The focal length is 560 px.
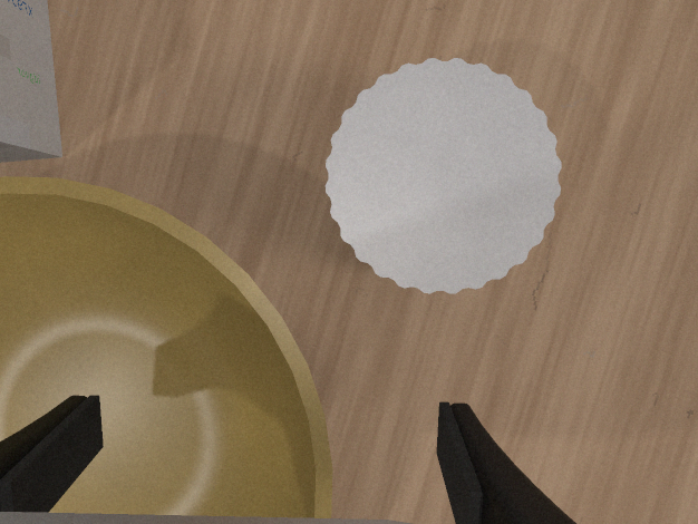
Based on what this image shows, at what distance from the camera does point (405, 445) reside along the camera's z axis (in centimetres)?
12.9

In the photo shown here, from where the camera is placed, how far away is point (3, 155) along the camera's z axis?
0.120 m

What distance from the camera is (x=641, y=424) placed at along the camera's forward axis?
126 mm

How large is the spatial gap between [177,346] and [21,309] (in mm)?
36

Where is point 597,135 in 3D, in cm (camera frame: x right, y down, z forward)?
(5.5, -2.8, 12.4)

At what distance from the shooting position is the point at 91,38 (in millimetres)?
127

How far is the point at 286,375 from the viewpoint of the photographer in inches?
4.12

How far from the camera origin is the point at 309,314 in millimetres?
128

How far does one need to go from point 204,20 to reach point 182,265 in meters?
0.057

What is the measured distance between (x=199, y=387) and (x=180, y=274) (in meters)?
0.029

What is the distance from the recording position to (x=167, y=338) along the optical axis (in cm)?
12.6

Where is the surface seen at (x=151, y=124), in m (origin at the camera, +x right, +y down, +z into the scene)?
(-0.045, -0.031, 0.128)

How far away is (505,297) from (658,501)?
0.191 feet

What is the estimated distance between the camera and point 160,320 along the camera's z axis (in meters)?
0.125

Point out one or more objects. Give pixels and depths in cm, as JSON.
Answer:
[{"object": "cap", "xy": [443, 175], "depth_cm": 10.0}, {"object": "bowl", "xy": [151, 358], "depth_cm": 12.6}]
